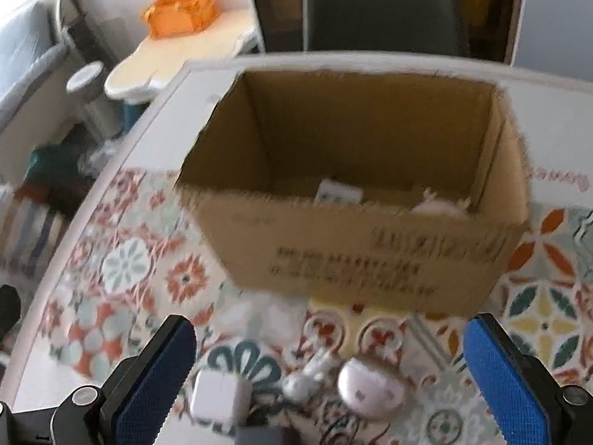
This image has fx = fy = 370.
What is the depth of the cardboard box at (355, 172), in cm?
32.0
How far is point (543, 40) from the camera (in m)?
0.85
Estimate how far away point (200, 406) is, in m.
0.26
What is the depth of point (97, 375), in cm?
31.3
